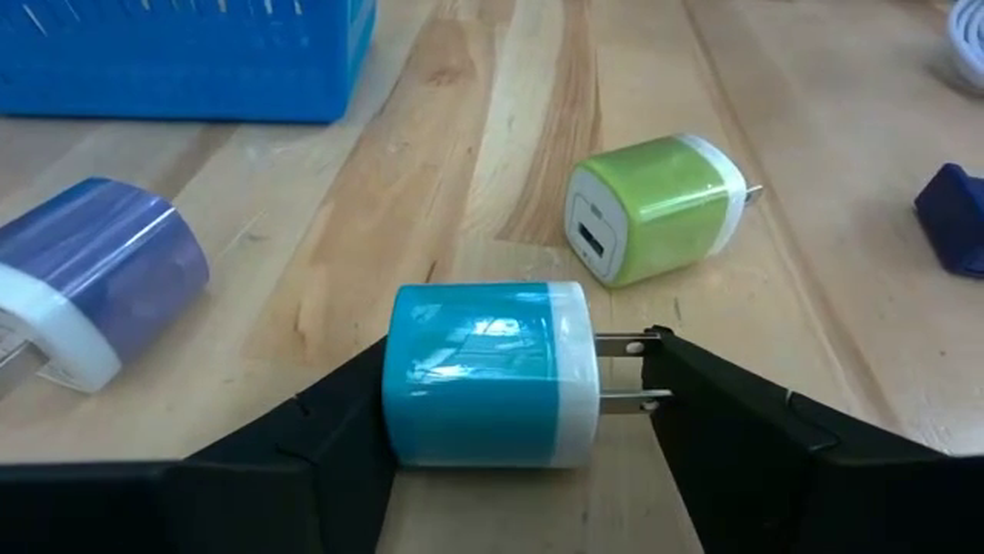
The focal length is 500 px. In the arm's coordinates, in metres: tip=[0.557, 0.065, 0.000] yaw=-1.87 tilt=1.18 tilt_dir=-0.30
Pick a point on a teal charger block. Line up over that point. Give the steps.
Teal charger block: at (489, 371)
Where the gripper would land: (538, 359)
Gap right in the picture ≈ -0.011 m
Gap up in the picture ≈ -0.020 m
Picture right, in the arm's axes = (cos(yaw), sin(yaw)) = (cos(-1.87), sin(-1.87)) = (-0.295, -0.956)
Picture up, in the arm's axes = (-sin(yaw), cos(yaw)) = (0.956, -0.295)
Move = gap right × picture right + gap up × picture up = -0.011 × (-0.295, -0.956) + (-0.020) × (0.956, -0.295) = (-0.016, 0.016) m
New position = tip + move = (0.557, 0.065) + (-0.016, 0.016) = (0.541, 0.081) m
Length of the move = √((-0.016)² + 0.016²) = 0.023 m
Lined up before the move (within 0.02 m)? 0.023 ≥ 0.02, so no
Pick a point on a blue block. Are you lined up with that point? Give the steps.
Blue block: at (950, 197)
Where the gripper would land: (538, 359)
Gap right in the picture ≈ 0.126 m
Gap up in the picture ≈ 0.056 m
Picture right, in the arm's axes = (cos(yaw), sin(yaw)) = (cos(-1.87), sin(-1.87)) = (-0.295, -0.956)
Picture up, in the arm's axes = (-sin(yaw), cos(yaw)) = (0.956, -0.295)
Move = gap right × picture right + gap up × picture up = 0.126 × (-0.295, -0.956) + 0.056 × (0.956, -0.295) = (0.016, -0.137) m
New position = tip + move = (0.557, 0.065) + (0.016, -0.137) = (0.573, -0.072) m
Length of the move = √(0.016² + (-0.137)²) = 0.138 m
Lined up (within 0.02 m)? 0.138 ≥ 0.02, so no
